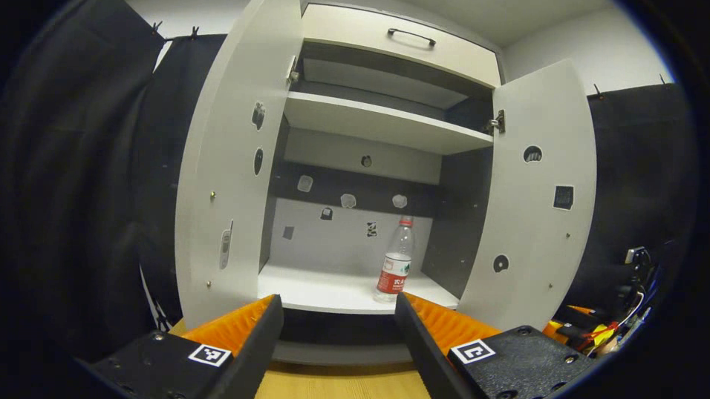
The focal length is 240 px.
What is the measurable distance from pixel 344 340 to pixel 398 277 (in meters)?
0.28

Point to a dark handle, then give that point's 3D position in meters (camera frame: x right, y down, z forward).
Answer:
(413,35), at (0.143, -0.419, 0.409)

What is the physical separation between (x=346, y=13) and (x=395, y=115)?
0.31 meters

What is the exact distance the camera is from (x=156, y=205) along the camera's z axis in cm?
64.4

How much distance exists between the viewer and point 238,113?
0.630ft

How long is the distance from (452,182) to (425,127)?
26.1 centimetres

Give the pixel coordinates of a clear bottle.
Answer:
(395, 262)

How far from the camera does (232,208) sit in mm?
227

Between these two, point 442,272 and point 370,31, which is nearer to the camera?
point 370,31

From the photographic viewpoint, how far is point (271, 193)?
55.8 centimetres

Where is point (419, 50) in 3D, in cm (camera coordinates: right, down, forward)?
(15.1, -36.9, 41.5)

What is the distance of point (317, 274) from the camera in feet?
2.02

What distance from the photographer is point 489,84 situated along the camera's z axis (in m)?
0.45

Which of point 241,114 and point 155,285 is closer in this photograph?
point 241,114

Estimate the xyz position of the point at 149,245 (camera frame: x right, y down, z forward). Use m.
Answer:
(-0.760, 0.215, 0.627)

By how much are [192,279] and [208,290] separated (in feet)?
0.13

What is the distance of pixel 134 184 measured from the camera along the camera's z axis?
60.1 cm

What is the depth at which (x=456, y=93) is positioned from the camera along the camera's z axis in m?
0.57

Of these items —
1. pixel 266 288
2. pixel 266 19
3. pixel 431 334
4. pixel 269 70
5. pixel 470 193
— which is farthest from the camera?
pixel 470 193
